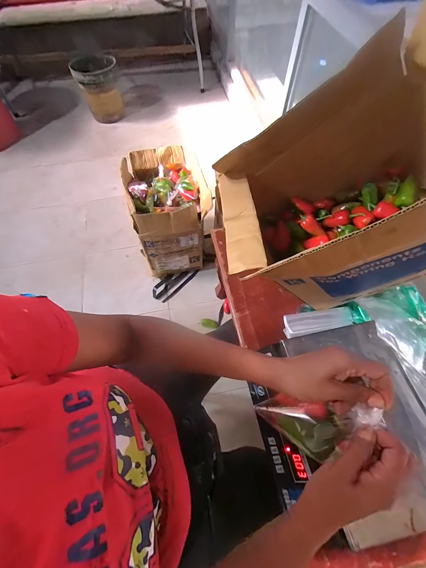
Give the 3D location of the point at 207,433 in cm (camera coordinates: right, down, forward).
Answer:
(-1.0, 26.0, 41.7)

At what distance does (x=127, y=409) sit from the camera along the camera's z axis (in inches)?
10.16

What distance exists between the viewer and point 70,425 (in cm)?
20.3

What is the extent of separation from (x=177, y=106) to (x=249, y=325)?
2.059 metres

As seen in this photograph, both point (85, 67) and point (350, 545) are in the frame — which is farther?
point (85, 67)

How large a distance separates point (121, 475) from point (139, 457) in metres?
0.022

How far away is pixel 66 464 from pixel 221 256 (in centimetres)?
64.2

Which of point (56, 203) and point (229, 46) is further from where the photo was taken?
point (229, 46)

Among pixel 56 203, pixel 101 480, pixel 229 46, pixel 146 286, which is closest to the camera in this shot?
pixel 101 480

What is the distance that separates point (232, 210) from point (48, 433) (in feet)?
1.501

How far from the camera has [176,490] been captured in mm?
314

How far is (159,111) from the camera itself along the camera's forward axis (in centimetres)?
191.0

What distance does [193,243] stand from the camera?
1.039 m

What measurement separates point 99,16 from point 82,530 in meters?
2.937

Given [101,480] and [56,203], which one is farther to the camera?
[56,203]

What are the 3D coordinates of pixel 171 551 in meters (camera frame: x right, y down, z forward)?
(-0.052, 0.332, 0.298)

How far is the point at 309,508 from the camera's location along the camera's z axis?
10.30 inches

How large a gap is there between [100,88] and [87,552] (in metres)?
2.357

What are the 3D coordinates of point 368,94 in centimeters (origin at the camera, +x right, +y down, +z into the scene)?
(27.8, -34.0, 43.0)

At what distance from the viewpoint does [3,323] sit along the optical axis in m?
0.206

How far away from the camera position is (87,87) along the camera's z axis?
1.662m

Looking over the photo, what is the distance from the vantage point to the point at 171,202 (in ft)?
3.191

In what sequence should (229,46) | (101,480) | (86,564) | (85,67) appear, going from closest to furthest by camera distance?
(86,564), (101,480), (85,67), (229,46)
